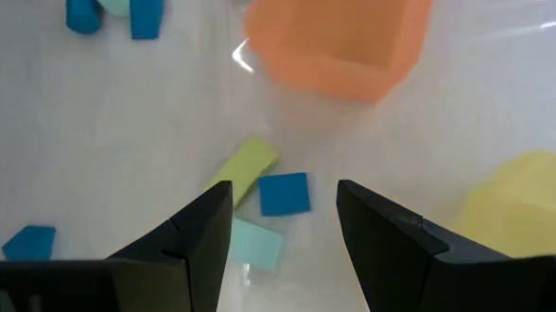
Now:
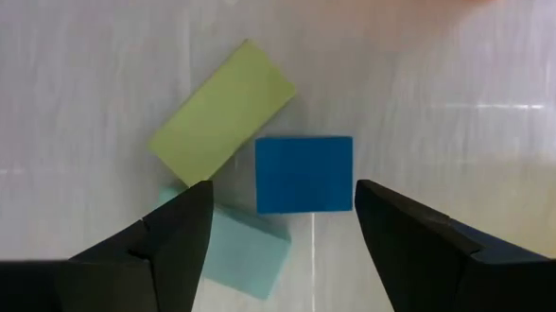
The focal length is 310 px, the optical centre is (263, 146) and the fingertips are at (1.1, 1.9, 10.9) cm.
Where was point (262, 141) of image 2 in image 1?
[261, 178]
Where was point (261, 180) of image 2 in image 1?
[264, 197]
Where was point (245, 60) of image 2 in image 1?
[254, 142]
